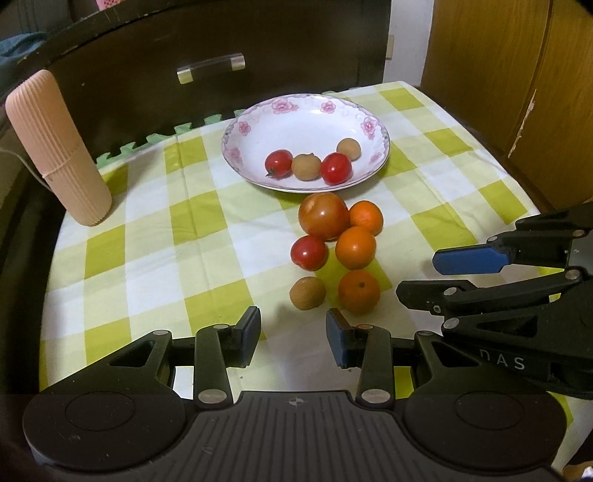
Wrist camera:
Width across the cherry tomato at pixel (309, 252), please. -> 3.1 centimeters
Which is farther out, the loose longan at pixel (308, 292) or the white floral plate at pixel (308, 111)? -> the white floral plate
What width must the gripper clear to close on the big tomato at pixel (324, 215)? -> 4.4 centimeters
For a two-finger grasp, how wide is the loose longan at pixel (308, 292)? -> 2.8 centimeters
